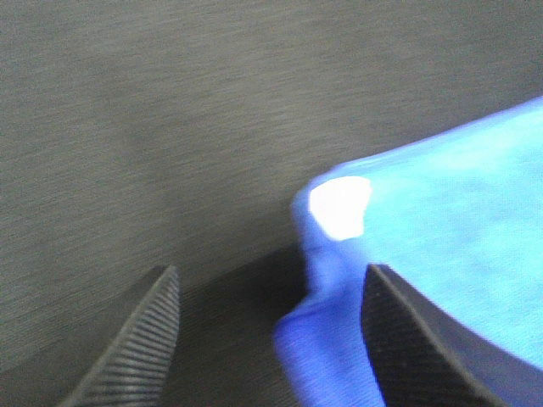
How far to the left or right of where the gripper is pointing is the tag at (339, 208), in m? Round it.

Right: 0.04 metres.

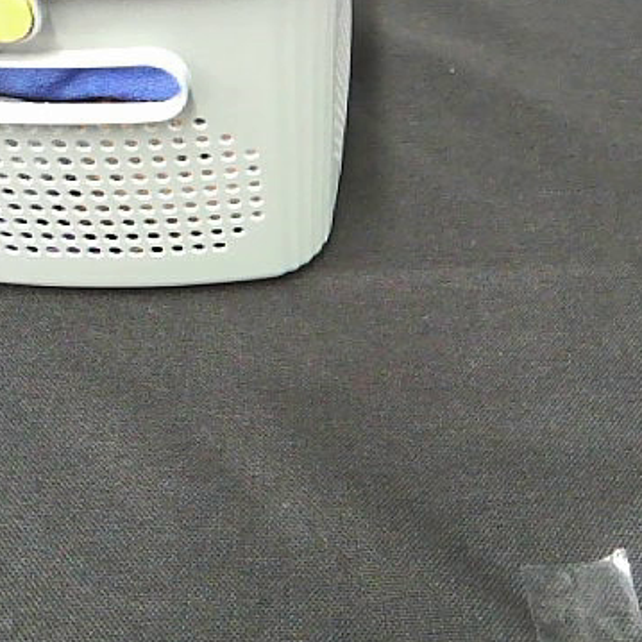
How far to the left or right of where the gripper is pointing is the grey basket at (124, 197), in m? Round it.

Left: 0.10 metres.

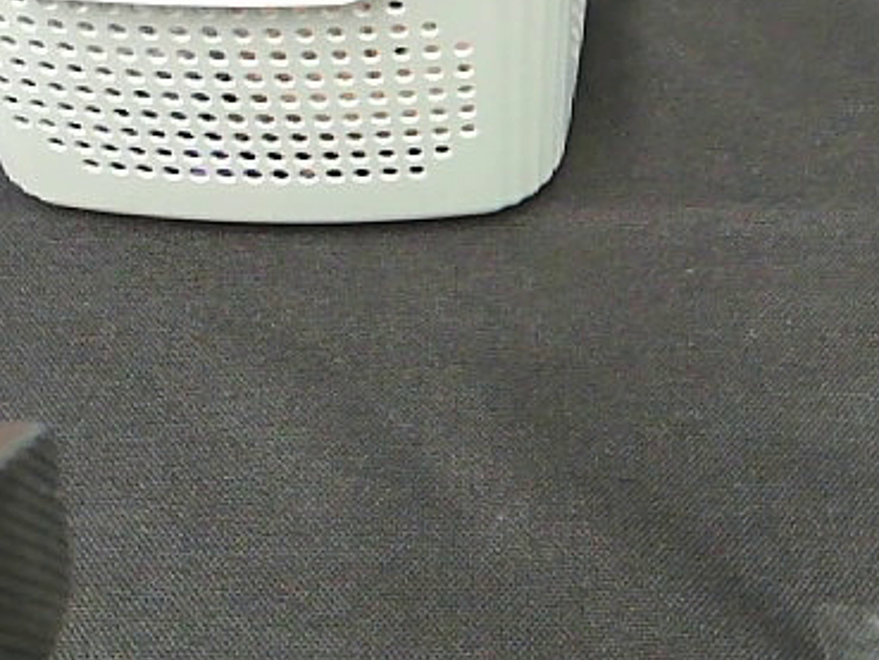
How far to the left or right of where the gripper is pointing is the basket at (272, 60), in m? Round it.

Left: 0.08 metres.

